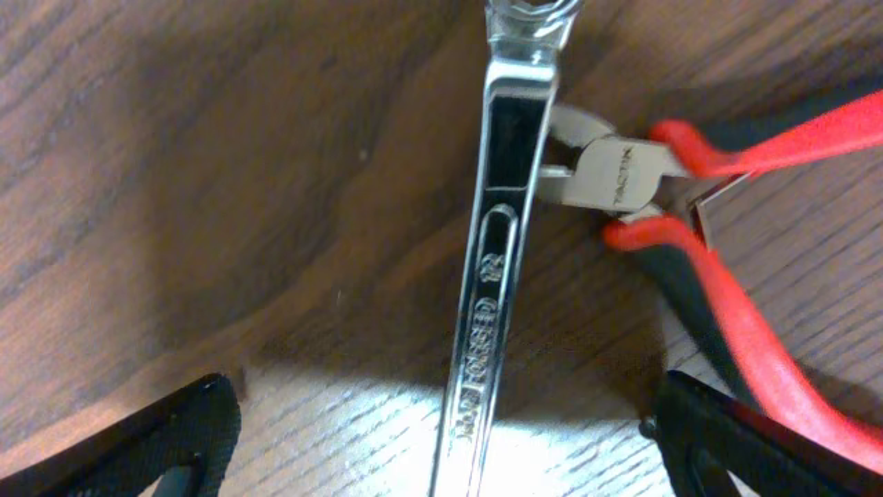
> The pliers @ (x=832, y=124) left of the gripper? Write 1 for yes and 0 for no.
0
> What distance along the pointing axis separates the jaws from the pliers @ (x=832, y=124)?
0.013 m along the approach axis.
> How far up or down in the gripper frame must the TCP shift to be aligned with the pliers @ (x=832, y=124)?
It's 0.057 m up.
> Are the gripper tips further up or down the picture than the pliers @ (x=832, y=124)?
The gripper tips are further down in the picture.
